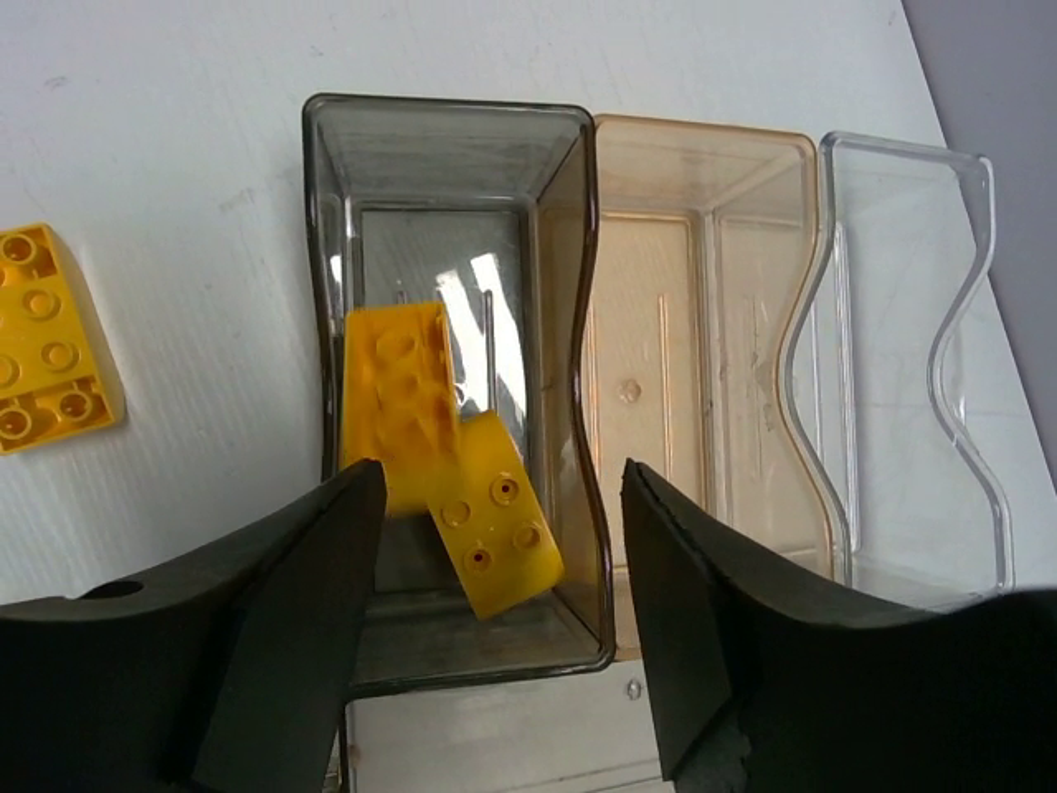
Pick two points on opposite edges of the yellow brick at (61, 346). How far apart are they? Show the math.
True size: about 5.9 cm
Edge pixels: (61, 245), (61, 438)
Apparent size = 438 - 245 = 193 px
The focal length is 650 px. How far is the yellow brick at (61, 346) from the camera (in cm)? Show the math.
Distance = focal length * true size / apparent size = 650 * 5.9 / 193 = 19.9 cm
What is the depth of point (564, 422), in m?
0.212
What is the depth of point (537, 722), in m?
0.247
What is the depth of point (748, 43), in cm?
27.9
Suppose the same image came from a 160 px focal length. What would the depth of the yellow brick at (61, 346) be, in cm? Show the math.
Distance = focal length * true size / apparent size = 160 * 5.9 / 193 = 4.9 cm
